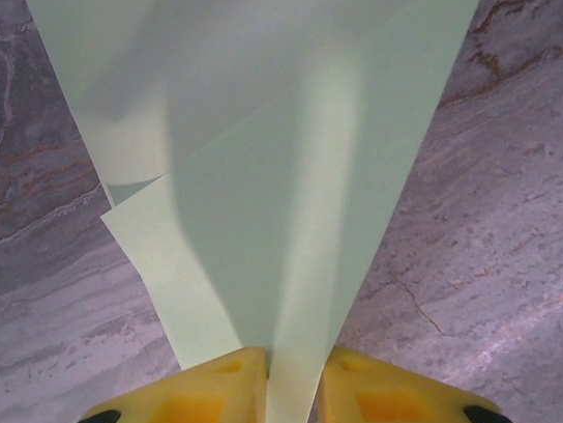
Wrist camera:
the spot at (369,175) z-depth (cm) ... 10.9
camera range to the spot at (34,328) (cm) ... 11.8
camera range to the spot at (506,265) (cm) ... 10.5
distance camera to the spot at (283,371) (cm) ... 10.4
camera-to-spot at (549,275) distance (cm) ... 10.4
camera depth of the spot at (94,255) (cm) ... 11.7
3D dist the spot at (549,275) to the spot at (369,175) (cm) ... 5.3
